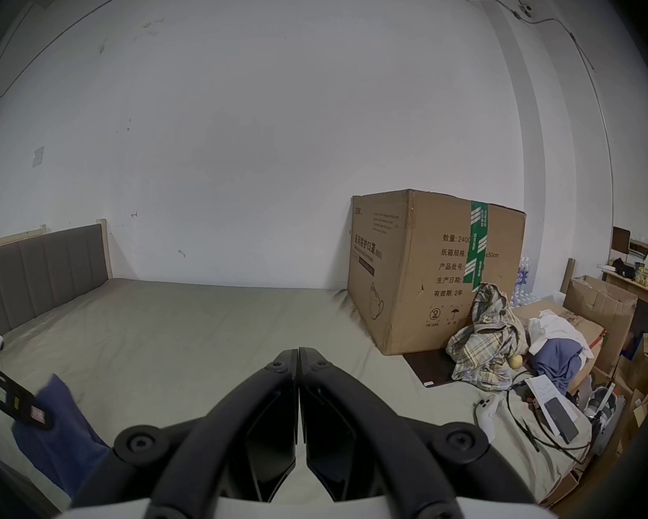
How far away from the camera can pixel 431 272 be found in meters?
0.60

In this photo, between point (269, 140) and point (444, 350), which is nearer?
point (444, 350)

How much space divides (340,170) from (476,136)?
99.0 centimetres

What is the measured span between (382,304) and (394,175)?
74.6 cm

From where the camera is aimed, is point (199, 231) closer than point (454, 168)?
Yes

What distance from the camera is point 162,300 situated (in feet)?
2.79

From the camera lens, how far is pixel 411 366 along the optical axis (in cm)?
59.6

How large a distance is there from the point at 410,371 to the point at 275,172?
3.349 ft

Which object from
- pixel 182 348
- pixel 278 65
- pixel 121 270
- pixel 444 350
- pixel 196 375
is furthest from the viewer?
pixel 121 270

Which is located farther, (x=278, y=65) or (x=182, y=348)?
(x=278, y=65)

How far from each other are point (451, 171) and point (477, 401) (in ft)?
3.93

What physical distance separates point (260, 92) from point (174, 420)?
1.37 m

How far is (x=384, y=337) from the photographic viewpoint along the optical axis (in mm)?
672

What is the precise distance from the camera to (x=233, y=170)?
1.02 meters

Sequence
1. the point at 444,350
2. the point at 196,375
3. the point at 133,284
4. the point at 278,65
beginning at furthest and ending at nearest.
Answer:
the point at 133,284, the point at 278,65, the point at 444,350, the point at 196,375

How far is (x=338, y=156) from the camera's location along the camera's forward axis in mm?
1069

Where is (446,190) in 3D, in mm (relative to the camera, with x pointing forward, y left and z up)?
(1175, -736, 401)

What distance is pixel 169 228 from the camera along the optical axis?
3.418 ft

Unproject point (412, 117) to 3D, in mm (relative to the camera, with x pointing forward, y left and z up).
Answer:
(1051, -516, 792)

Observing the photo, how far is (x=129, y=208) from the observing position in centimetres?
97.3

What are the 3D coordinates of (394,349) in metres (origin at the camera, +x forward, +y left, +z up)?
(0.659, -0.227, -0.285)

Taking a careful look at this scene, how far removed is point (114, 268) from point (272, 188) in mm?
1190

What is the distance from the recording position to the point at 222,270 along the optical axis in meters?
1.14
